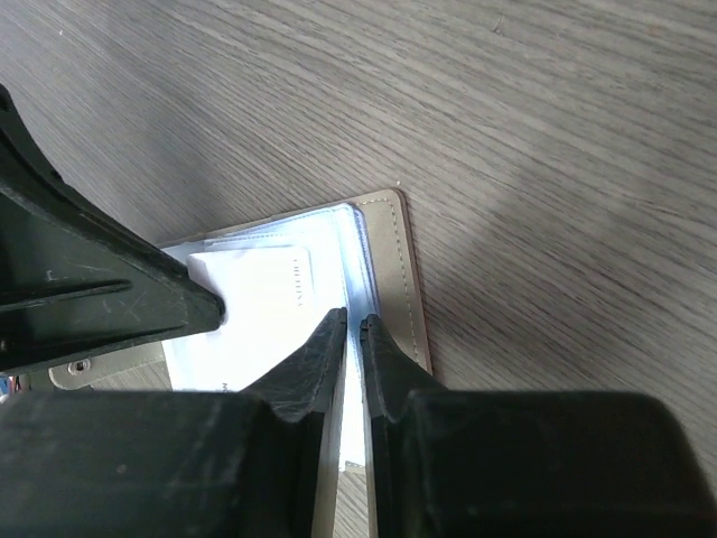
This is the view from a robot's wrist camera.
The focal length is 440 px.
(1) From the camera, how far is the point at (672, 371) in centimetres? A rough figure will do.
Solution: 11 centimetres
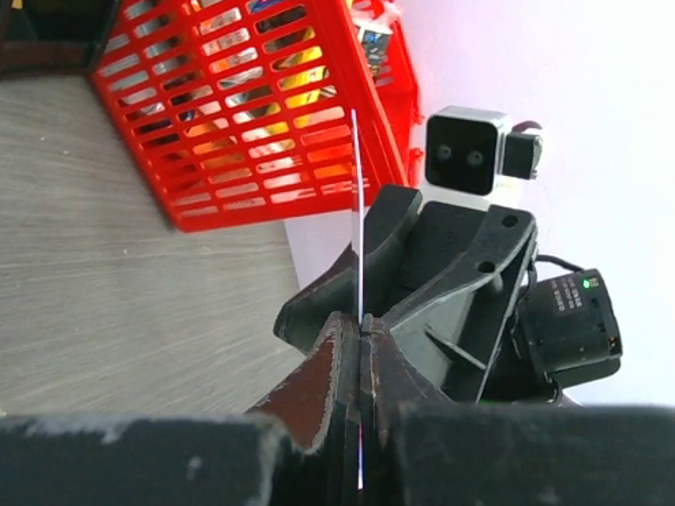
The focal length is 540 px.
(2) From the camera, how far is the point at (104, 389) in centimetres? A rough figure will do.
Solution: 40 centimetres
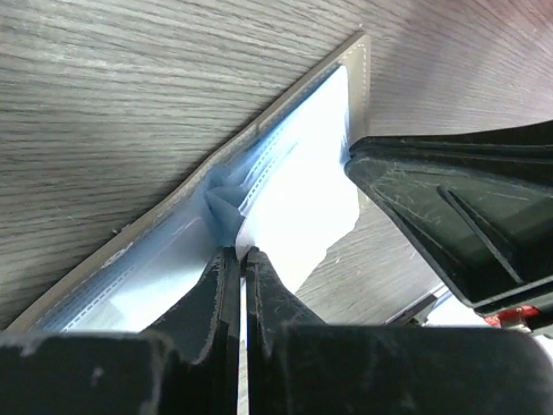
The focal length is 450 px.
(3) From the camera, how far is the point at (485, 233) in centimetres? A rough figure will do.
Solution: 17 centimetres
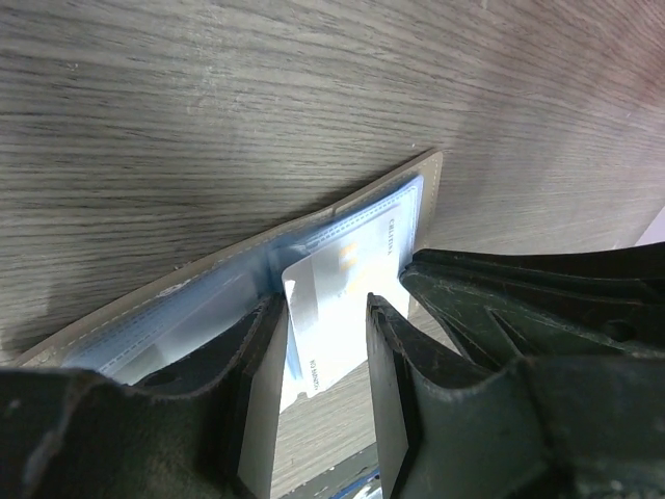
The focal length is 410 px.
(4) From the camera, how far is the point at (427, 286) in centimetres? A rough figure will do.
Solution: 17 centimetres
